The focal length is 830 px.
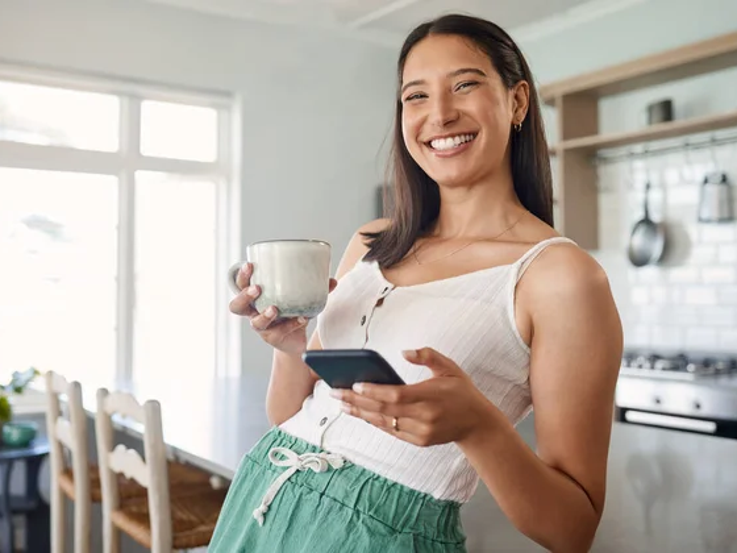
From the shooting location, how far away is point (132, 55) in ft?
14.0

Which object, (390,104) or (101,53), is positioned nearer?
(101,53)

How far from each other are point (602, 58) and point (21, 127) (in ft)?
9.97

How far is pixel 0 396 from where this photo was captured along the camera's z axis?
3.11 meters

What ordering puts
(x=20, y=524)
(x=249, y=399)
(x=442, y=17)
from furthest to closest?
(x=20, y=524) → (x=249, y=399) → (x=442, y=17)

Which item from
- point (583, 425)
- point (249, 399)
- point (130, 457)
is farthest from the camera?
point (249, 399)

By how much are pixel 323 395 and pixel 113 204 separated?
3.57 m

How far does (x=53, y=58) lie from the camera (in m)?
4.04

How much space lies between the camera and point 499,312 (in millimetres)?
959

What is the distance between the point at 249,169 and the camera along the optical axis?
15.3ft

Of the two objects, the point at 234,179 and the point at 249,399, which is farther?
the point at 234,179

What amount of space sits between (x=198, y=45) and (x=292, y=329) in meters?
3.73

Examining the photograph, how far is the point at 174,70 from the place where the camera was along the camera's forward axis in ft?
14.4

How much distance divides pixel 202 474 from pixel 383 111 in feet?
10.8

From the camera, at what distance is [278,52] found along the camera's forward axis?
4783mm

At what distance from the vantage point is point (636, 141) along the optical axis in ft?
13.6

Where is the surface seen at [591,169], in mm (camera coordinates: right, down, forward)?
(1204, -579, 4442)

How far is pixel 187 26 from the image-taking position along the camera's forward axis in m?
4.44

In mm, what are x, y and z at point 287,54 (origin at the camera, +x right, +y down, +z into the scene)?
(-472, -1293, 4817)

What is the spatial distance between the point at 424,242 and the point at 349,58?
4112 millimetres

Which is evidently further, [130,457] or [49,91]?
[49,91]

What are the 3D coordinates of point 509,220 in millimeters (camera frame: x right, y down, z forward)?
(186, -74, 1083)

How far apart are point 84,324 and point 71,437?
2141 millimetres
